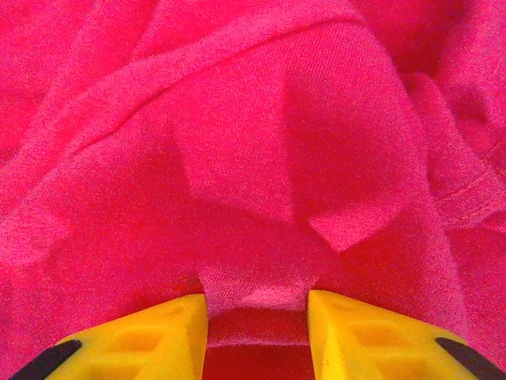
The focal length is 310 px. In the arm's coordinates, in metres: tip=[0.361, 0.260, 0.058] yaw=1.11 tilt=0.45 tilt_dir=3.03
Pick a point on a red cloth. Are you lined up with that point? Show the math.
Red cloth: at (254, 153)
Where the gripper would land: (257, 307)
Error right in the image ~ 0.002 m
Error up in the image ~ 0.046 m
Image right, in the arm's axes = (cos(yaw), sin(yaw)) = (cos(1.11), sin(1.11)) = (0.445, 0.896)
Image up, in the arm's axes = (-sin(yaw), cos(yaw)) = (-0.896, 0.445)
Move = error right * image right + error up * image up = 0.002 * (0.445, 0.896) + 0.046 * (-0.896, 0.445) = (-0.040, 0.022) m
Goal = tip + move = (0.361, 0.260) + (-0.040, 0.022) = (0.321, 0.282) m
Length of the move = sqrt((-0.040)**2 + 0.022**2) = 0.046 m
Lined up (within 0.02 m)? 0.046 >= 0.02, so no
